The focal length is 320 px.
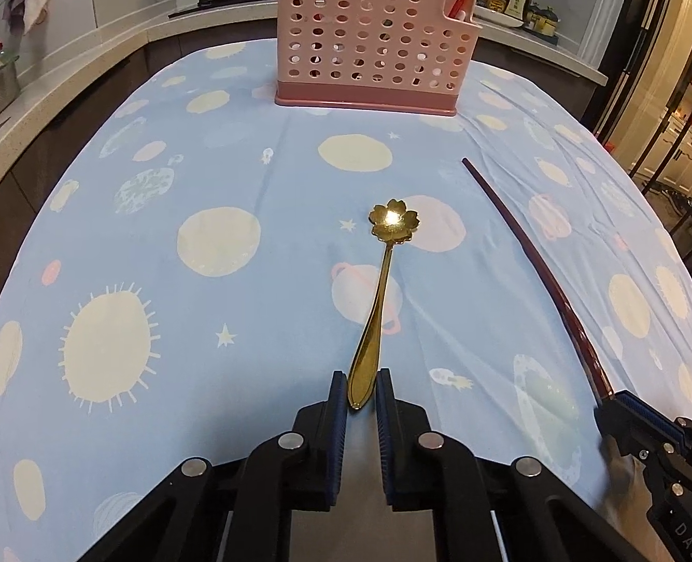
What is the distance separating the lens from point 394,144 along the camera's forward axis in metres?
0.235

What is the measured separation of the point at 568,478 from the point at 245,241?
0.211 metres

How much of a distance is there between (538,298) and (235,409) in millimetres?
171

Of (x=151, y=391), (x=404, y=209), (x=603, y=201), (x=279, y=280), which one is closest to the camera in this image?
(x=151, y=391)

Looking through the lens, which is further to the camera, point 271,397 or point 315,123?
point 315,123

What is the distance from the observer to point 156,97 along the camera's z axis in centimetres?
28.9

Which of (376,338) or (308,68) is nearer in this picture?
(376,338)

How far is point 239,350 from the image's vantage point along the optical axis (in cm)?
13.4

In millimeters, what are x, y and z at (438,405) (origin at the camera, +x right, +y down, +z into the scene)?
(40, 54, 127)

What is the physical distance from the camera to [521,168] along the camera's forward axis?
242mm

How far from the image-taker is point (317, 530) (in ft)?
0.309

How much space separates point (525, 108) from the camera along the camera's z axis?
343 millimetres

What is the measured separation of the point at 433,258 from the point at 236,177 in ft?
0.453

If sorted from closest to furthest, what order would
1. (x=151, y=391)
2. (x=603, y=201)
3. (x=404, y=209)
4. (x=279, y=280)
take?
(x=151, y=391), (x=279, y=280), (x=404, y=209), (x=603, y=201)

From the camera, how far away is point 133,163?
209 millimetres

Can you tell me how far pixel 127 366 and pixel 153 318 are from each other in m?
0.028

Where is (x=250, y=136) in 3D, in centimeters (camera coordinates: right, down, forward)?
(-7.7, -11.6, 23.0)

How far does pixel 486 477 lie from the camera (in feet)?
0.215

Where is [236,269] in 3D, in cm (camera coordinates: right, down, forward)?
(-5.6, -0.6, 15.8)

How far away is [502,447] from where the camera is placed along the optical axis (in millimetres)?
116

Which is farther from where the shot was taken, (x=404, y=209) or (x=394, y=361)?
(x=404, y=209)

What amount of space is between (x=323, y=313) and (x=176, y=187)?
0.141 metres

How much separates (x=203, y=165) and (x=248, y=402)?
0.563ft
